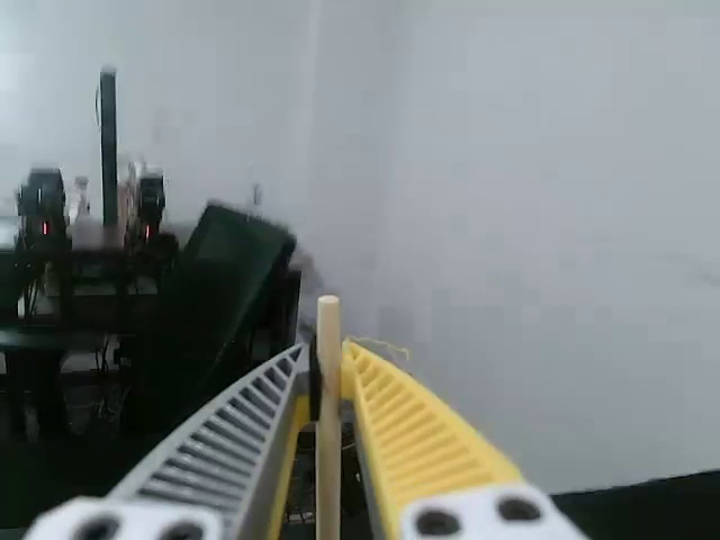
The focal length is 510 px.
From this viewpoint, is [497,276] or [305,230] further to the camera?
[305,230]

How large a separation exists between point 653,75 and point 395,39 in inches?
36.68

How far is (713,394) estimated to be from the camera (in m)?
0.68

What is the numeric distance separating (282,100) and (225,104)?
0.607ft

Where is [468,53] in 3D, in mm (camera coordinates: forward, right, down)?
(1234, 291, -506)

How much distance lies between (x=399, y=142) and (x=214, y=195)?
2.090 feet

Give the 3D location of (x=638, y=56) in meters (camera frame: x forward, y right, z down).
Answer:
(0.817, 0.464, -0.330)

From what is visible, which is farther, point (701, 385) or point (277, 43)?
point (277, 43)

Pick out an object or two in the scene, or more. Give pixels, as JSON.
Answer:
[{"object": "single chopstick", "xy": [327, 321]}]

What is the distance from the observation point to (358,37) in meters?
1.59

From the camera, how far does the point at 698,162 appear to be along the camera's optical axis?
2.373 ft

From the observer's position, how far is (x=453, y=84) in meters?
1.28

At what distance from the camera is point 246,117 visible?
1667 millimetres

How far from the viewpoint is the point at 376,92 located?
5.225ft

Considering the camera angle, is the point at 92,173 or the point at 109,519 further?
the point at 92,173

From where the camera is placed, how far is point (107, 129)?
1317mm

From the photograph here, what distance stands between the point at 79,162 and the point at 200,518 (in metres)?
1.73

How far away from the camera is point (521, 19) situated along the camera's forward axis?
1071 millimetres
